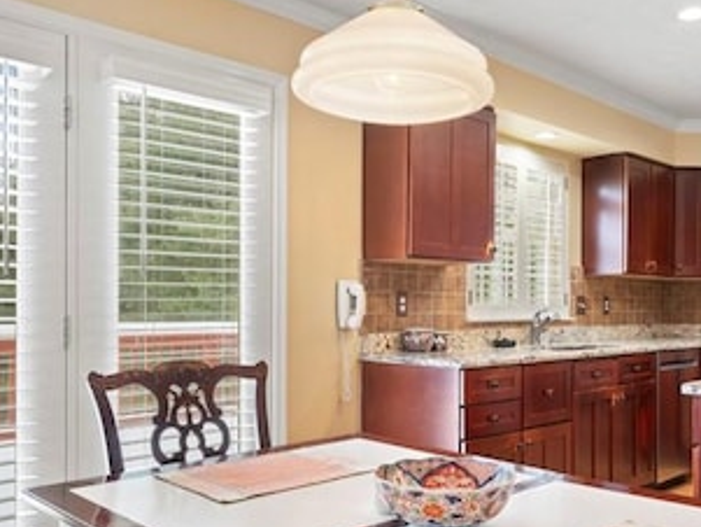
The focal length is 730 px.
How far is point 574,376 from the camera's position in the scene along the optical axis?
3.66m

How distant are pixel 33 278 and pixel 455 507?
6.09 feet

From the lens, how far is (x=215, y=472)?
1677mm

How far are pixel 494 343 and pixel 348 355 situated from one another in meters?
1.17

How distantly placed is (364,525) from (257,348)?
6.03 feet

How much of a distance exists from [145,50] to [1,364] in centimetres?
123

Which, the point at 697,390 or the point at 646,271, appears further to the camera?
the point at 646,271

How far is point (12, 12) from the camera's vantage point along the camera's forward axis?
2.53 meters

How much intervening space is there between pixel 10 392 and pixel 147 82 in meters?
1.19

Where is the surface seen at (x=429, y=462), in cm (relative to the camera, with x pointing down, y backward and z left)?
(41, -148, -17)

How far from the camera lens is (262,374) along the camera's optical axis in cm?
211

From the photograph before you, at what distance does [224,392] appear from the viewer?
9.88 feet

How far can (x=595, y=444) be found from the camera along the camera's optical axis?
148 inches

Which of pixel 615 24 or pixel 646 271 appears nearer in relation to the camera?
pixel 615 24

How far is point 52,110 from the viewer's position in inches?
102

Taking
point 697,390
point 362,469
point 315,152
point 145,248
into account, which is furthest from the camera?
point 315,152

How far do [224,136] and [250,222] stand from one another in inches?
13.9

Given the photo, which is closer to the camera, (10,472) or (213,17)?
(10,472)

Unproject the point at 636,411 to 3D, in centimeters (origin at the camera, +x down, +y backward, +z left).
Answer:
(87, -410, -168)

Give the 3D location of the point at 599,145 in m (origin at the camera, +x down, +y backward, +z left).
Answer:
(-0.73, -4.59, -1.58)

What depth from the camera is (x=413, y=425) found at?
324 centimetres

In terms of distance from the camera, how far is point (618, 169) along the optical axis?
4776 millimetres

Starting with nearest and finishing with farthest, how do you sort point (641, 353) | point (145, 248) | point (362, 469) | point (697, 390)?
point (362, 469), point (697, 390), point (145, 248), point (641, 353)
